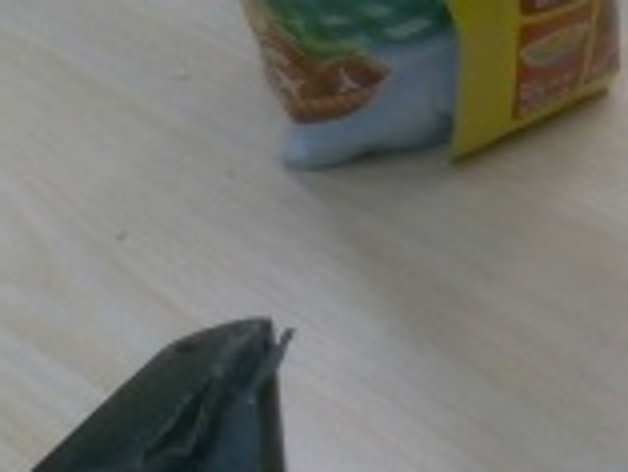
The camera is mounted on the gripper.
Q: Depth estimate for point column 414, row 286, please.
A: 17.5 cm
Q: Depth estimate for point column 14, row 198, please.
A: 22.0 cm
Q: Depth estimate for point column 74, row 70, please.
A: 24.8 cm
Q: Depth estimate for point column 98, row 318, please.
A: 19.0 cm
Q: Depth estimate for point column 182, row 162, please.
A: 21.5 cm
Q: Depth estimate for point column 398, row 394, please.
A: 16.0 cm
Q: Straight-line distance, point column 74, row 70 to point column 14, row 198?
A: 4.4 cm
